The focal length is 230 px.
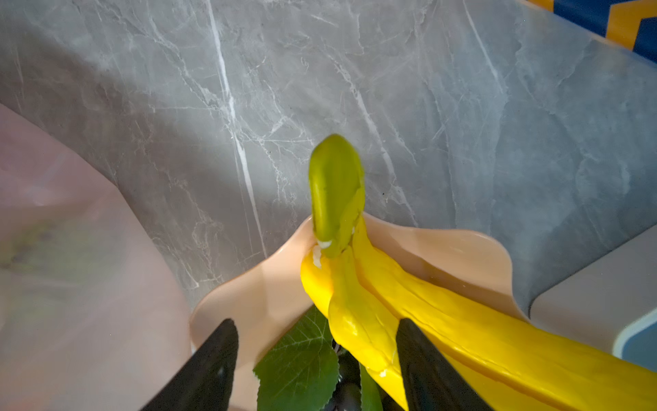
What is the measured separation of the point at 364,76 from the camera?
0.22 m

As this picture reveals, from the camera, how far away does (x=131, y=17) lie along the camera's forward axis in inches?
8.99

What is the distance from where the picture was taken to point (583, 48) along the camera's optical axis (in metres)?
0.22

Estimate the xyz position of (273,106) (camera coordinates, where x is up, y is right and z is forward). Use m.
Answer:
(0.084, -0.046, 0.219)

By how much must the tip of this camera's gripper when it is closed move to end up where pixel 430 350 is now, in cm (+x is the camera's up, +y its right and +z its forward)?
(0.5, 3.5, -2.1)

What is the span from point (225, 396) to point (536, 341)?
15.6cm

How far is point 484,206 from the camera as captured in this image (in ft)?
0.68

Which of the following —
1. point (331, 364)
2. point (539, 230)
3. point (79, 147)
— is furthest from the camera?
point (79, 147)

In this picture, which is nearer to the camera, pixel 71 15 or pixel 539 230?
pixel 539 230

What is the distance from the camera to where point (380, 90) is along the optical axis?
217 mm

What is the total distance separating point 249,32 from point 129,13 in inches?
4.88

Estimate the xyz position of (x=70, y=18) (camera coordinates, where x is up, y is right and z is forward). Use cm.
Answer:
(17.0, -25.2, 23.1)

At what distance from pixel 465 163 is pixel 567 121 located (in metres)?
0.10

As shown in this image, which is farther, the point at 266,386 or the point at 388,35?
the point at 388,35

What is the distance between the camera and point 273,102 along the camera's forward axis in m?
0.22

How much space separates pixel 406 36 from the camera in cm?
22.0

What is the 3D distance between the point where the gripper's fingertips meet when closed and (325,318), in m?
0.08

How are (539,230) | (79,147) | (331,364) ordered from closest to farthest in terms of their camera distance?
(331,364) < (539,230) < (79,147)

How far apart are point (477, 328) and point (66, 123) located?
377 mm

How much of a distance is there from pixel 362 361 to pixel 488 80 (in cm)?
24.8

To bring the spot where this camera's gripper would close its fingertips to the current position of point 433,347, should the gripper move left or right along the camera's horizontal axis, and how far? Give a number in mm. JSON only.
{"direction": "right", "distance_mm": 36}

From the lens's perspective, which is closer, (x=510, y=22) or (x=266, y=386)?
(x=266, y=386)

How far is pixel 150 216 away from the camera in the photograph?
0.708ft

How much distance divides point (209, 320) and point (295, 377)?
66 millimetres

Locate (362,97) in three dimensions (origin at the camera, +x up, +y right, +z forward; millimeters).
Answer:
(91, 38, 217)

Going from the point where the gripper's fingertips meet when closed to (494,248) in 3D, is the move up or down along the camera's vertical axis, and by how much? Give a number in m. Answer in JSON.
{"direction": "up", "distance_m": 0.023}

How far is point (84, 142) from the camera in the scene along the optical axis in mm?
223
